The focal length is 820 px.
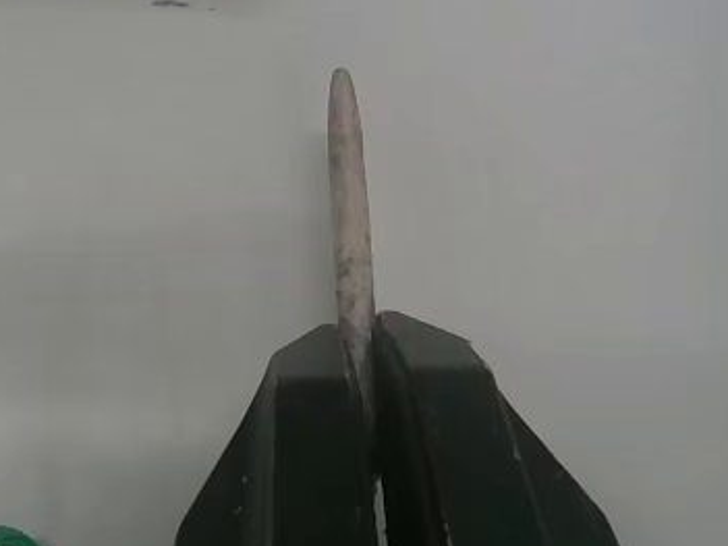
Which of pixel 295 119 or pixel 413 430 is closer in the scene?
pixel 413 430

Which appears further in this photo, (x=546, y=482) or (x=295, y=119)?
(x=295, y=119)

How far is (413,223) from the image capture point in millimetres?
116

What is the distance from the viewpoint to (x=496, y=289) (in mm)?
113

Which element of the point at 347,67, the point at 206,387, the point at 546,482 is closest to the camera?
the point at 546,482

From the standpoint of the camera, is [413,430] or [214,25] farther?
[214,25]

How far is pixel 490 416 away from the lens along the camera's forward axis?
0.075m

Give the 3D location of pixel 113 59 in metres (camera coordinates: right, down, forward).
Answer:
(-0.039, -0.033, 0.124)

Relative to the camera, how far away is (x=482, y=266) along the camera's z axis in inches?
4.49

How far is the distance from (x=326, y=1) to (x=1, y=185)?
0.059 metres

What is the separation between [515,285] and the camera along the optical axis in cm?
11.4

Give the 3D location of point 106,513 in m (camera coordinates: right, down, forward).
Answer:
(-0.032, 0.030, 0.099)

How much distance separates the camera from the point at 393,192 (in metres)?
0.117

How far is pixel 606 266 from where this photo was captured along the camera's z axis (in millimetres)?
116

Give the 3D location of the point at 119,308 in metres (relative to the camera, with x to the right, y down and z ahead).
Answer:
(-0.033, 0.005, 0.108)

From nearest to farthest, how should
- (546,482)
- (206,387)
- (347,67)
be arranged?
1. (546,482)
2. (206,387)
3. (347,67)

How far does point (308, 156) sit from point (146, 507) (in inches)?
2.11

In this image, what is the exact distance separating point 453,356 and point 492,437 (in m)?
0.013

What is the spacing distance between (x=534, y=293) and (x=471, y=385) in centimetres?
3.8

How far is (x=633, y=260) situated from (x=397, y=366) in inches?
1.95

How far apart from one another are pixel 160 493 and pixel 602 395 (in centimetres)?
5.8

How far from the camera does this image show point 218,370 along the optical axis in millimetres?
106

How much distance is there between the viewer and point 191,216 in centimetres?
11.4
